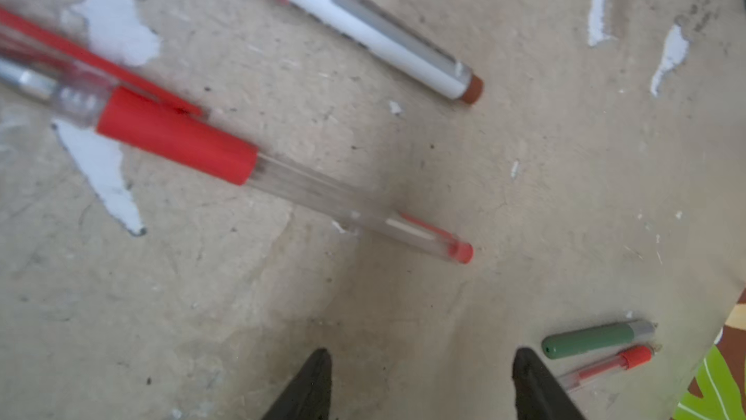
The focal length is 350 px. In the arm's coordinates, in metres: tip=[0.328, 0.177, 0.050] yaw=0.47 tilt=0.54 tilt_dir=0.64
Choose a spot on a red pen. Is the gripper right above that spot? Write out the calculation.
Red pen: at (101, 96)
Going straight down, the gripper lands at: (368, 287)
Offset right in the picture ≈ -0.056 m
Offset up in the picture ≈ 0.069 m
Picture right, in the arm's axes = (cos(yaw), sin(yaw)) = (cos(0.47), sin(0.47)) = (0.892, 0.453)
Picture up, in the arm's axes = (-sin(yaw), cos(yaw)) = (-0.453, 0.892)
Move = offset right * picture right + offset up * picture up = -0.056 * (0.892, 0.453) + 0.069 * (-0.453, 0.892) = (-0.081, 0.036) m
Target = tip + move = (0.328, 0.177) + (-0.081, 0.036) = (0.247, 0.213) m
Length of the move = sqrt((-0.081)^2 + 0.036^2) = 0.089 m
Lined up (within 0.02 m)? 0.089 >= 0.02, so no
